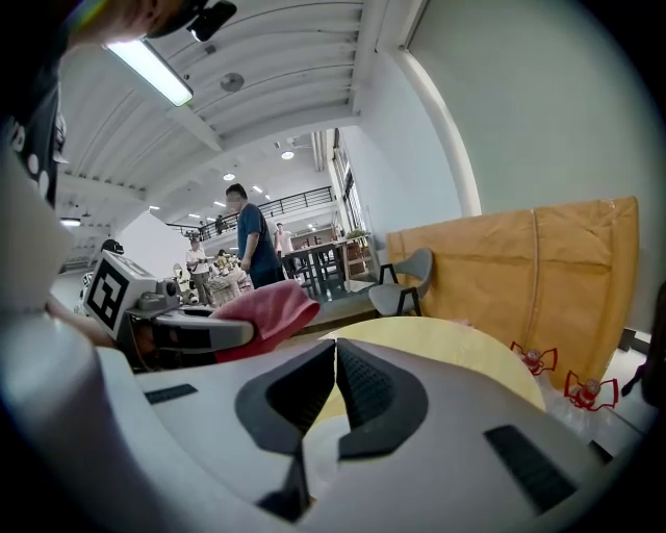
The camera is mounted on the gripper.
Prompt: Could you check which is nearer to the camera, the point at [407, 161] or the point at [444, 249]? Answer in JSON.
Response: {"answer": "point at [444, 249]"}

Prompt: Depth comparison between the point at [329, 123] and the point at [444, 329]: which is farther? Answer in JSON.
Response: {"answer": "point at [329, 123]"}

Prompt: What's the distance from my viewpoint to the point at [449, 143]? (Unit: millimetres) Answer in JSON.
Response: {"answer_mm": 725}

Prompt: distance camera the point at [301, 309]
(Unit: millimetres) Answer in JSON.
Response: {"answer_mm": 187}

Prompt: Give me the range from the camera to the point at [350, 334]. (Unit: millimetres) Answer in JSON.
Response: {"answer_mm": 491}

Prompt: Give the 3D distance separating the point at [407, 161] and the point at [449, 143]. (Unit: millimetres) Answer in JSON.
Response: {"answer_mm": 469}

Prompt: Taking depth into account, what's the distance between the point at [444, 329] and the point at [329, 123]? (Unit: millimetres) Answer in JSON.
Response: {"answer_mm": 2538}

